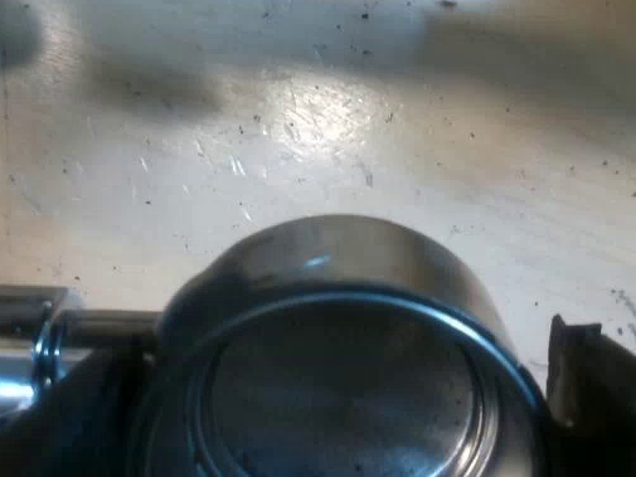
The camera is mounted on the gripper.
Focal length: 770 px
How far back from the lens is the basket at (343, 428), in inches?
5.1 in
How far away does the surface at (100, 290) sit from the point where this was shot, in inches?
11.7 in
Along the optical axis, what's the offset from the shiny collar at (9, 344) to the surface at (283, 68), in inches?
4.2 in
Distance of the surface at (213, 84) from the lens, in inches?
9.9 in
